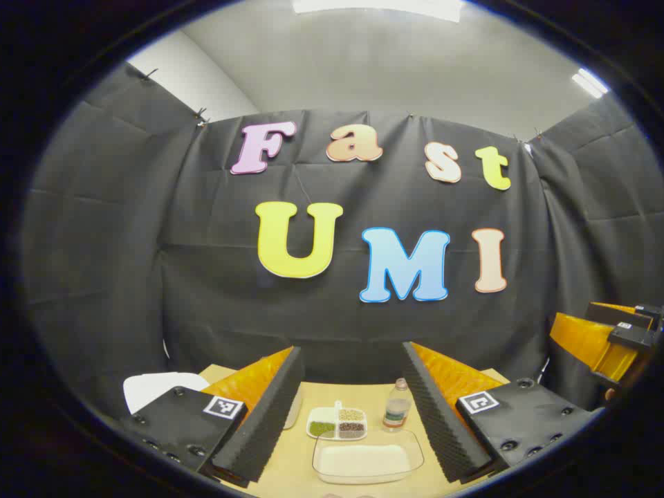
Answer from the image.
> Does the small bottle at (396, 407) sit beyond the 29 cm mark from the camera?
Yep
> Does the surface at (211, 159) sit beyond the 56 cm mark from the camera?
Yep
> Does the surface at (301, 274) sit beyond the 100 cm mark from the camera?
Nope
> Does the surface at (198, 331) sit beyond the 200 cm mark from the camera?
Nope
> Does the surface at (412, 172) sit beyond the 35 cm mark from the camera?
Yep
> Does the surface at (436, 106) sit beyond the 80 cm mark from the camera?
Yep
